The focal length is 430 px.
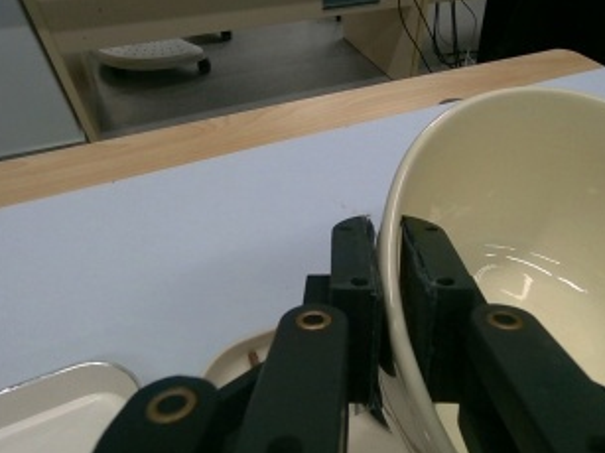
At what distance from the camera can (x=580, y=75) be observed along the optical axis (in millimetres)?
455

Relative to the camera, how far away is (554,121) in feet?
0.359

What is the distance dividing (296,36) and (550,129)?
204.4cm

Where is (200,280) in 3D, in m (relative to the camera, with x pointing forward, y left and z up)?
(0.270, 0.062, -0.033)

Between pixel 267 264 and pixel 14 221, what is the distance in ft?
0.593

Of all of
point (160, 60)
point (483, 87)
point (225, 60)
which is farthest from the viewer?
point (225, 60)

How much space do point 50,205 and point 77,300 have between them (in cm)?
9.7

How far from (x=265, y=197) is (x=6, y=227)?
0.175 m

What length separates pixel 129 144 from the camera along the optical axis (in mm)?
410

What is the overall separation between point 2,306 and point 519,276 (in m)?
0.276

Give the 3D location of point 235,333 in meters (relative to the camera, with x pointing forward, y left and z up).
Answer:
(0.242, 0.037, -0.060)

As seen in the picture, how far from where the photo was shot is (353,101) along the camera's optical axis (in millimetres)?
459

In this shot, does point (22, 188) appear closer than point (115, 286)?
No

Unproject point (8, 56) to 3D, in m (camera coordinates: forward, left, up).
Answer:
(1.123, 0.721, 0.421)

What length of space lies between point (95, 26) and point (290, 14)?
55.0 cm

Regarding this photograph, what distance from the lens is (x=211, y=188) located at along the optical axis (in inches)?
13.04

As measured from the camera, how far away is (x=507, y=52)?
1280 millimetres

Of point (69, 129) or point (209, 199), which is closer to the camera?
point (209, 199)

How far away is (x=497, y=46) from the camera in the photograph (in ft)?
4.293

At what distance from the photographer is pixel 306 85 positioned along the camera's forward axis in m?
1.644

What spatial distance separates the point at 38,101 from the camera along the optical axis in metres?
1.214

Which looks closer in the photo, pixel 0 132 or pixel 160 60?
pixel 0 132

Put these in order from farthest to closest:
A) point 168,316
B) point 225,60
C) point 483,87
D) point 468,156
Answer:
point 225,60 → point 483,87 → point 168,316 → point 468,156
